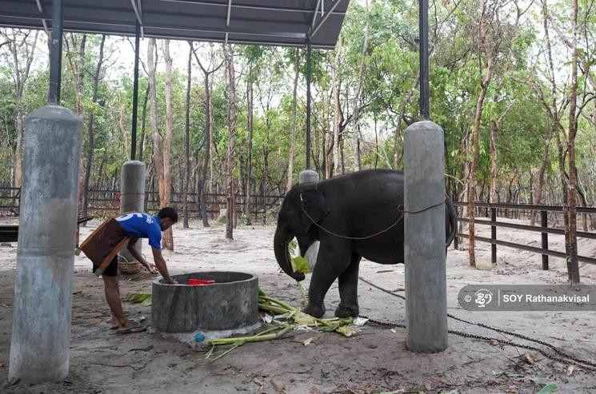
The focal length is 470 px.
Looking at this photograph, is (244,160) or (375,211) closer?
(375,211)

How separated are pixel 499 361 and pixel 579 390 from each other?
2.02 feet

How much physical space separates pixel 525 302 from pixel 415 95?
11517 mm

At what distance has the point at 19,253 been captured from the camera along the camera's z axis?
3.29 meters

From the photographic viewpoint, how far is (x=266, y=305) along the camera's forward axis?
17.7 ft

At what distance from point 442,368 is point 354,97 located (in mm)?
15093

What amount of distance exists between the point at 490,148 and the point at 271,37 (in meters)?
11.1

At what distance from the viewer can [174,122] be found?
30.2 m

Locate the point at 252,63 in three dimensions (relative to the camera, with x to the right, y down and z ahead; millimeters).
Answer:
(-1999, -5858, 20656)

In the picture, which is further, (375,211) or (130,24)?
(130,24)

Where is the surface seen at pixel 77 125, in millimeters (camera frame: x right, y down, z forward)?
(-1621, -529, 3459)

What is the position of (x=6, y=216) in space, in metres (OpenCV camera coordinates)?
(-13.88, 0.91, 22.39)

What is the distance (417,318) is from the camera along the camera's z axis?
4.02 metres

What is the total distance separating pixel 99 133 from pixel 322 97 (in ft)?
45.6

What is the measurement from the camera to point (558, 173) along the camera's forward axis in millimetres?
27953

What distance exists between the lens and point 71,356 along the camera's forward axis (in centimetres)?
397

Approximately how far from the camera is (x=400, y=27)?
16.2m

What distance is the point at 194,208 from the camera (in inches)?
1056

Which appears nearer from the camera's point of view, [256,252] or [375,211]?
[375,211]

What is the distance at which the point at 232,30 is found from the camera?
859cm

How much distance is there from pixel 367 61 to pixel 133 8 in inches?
407

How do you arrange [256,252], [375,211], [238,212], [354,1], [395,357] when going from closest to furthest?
1. [395,357]
2. [375,211]
3. [256,252]
4. [354,1]
5. [238,212]

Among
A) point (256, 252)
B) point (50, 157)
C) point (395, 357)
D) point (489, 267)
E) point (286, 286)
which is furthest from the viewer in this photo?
point (256, 252)
